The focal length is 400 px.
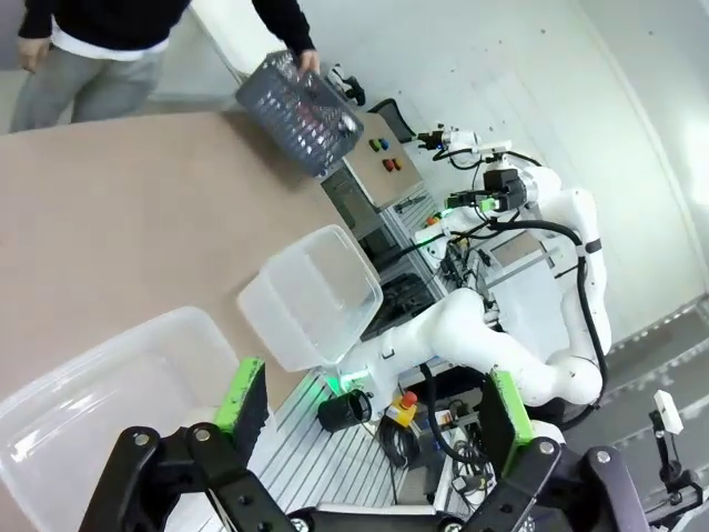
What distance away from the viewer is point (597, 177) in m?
2.905

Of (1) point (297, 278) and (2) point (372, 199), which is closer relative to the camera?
(1) point (297, 278)

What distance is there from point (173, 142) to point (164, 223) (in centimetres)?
21.0

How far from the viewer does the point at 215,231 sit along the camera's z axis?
2.367 ft

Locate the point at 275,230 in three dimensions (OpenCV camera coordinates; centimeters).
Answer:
(-17.4, -7.9, 87.5)

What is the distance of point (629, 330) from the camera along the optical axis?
313.7cm

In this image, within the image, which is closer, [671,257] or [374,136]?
[374,136]

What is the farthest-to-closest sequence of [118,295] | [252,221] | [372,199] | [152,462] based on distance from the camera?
[372,199] > [252,221] > [118,295] > [152,462]

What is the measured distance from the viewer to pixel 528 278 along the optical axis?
6.608 ft

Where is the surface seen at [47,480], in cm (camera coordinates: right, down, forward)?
(-33.9, 23.4, 30.1)

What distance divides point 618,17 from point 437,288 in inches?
99.17

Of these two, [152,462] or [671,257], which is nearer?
[152,462]

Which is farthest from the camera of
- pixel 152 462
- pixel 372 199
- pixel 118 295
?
pixel 372 199

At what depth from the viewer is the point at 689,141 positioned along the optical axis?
2233 millimetres

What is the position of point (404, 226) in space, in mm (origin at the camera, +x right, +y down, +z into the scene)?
(250, -200, 1997)

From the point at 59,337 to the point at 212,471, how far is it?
1.495ft

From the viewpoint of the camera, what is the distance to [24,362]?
0.347 meters

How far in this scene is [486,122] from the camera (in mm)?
3094

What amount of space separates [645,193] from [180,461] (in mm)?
3768

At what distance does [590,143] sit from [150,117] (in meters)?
3.277

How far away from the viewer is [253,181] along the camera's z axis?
0.895 m

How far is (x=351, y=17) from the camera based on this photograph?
301.0cm

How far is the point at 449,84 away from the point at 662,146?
1.935 meters
